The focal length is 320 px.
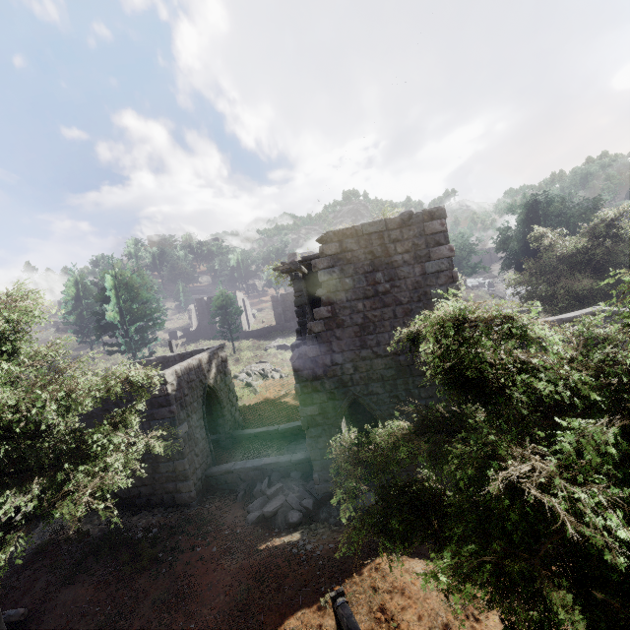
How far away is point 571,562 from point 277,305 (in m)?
44.1

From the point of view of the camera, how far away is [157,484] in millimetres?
12023

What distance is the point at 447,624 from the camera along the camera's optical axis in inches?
265

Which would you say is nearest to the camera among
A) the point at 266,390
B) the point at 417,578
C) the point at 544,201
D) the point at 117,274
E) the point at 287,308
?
the point at 417,578

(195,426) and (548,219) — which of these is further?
(548,219)

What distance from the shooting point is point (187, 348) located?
40344mm

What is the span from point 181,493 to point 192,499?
478 millimetres

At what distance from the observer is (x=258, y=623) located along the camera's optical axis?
7422mm

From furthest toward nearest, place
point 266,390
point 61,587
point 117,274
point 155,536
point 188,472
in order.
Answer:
point 117,274, point 266,390, point 188,472, point 155,536, point 61,587

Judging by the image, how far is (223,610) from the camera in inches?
306

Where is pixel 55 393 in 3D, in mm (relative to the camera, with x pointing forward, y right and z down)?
(6422, -5288, 1595)

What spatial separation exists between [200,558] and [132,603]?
1800 millimetres

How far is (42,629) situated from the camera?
25.6 ft

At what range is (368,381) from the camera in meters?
10.9

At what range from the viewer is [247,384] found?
2409cm

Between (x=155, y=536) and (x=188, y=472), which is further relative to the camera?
(x=188, y=472)

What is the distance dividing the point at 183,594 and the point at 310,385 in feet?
21.4

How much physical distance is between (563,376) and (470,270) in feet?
129

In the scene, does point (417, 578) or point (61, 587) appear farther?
point (61, 587)

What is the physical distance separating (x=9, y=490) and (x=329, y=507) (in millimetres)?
8902

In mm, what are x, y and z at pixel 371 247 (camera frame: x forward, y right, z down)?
(10500, 1887, -2248)

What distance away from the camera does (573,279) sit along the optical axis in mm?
17453

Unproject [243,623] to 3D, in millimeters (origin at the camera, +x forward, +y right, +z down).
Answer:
(7445, -1687, 7294)
